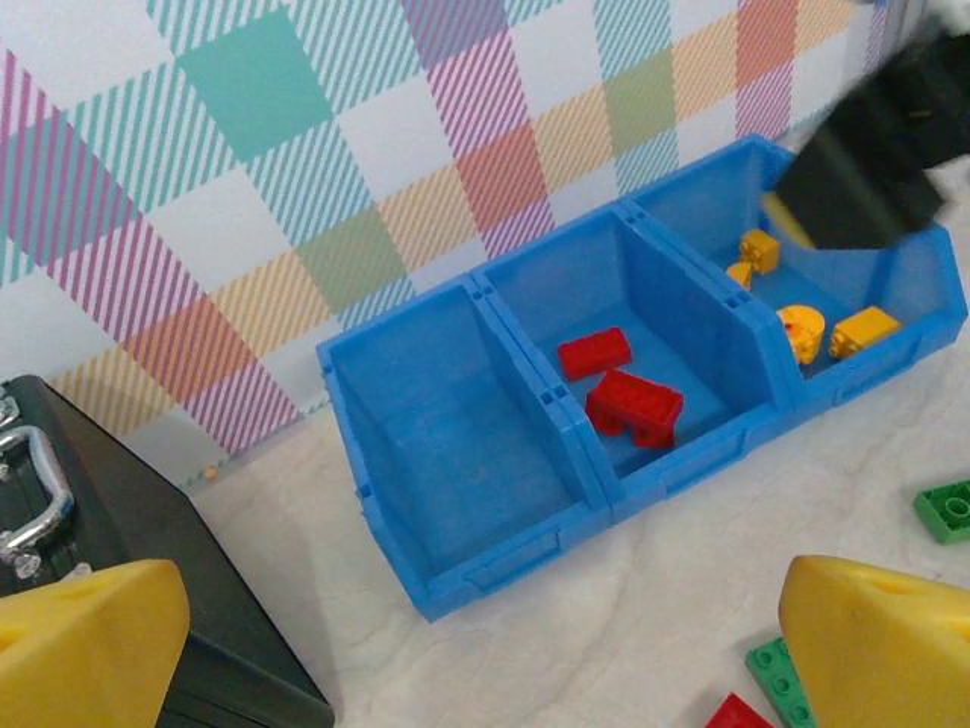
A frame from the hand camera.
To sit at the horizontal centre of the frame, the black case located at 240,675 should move right.
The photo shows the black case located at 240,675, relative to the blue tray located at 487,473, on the left.
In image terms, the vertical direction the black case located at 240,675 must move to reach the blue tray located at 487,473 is up.
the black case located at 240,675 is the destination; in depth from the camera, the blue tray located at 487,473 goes closer
